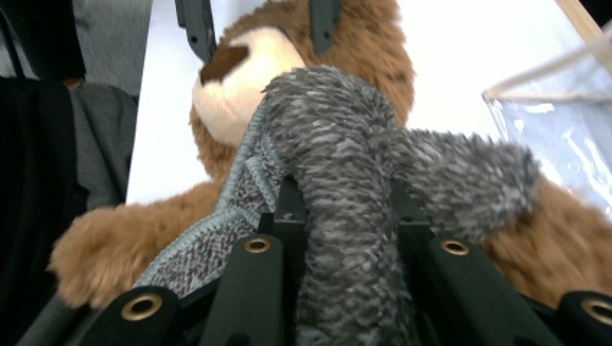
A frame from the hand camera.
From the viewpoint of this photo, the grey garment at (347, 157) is 0.080 m away.
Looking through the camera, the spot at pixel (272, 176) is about 0.094 m away.
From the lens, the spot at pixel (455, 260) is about 0.064 m away.
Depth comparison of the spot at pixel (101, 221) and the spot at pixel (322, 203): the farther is the spot at pixel (101, 221).
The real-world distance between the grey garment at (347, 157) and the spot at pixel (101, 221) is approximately 0.120 m.
